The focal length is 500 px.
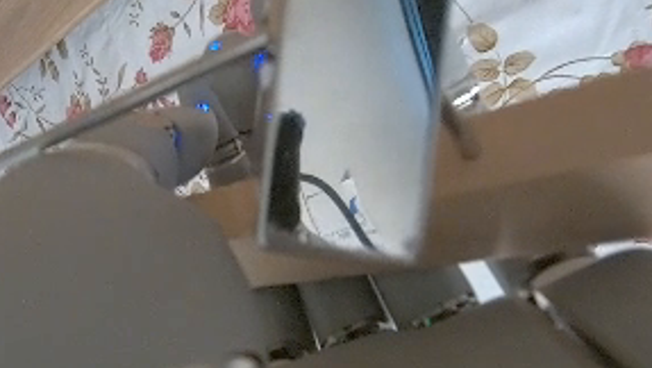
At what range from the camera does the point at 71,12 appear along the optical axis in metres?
0.543

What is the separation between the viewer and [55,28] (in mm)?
562

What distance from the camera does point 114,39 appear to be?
59.3cm

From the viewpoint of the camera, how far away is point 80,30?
0.615 metres

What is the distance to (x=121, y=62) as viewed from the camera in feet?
1.950
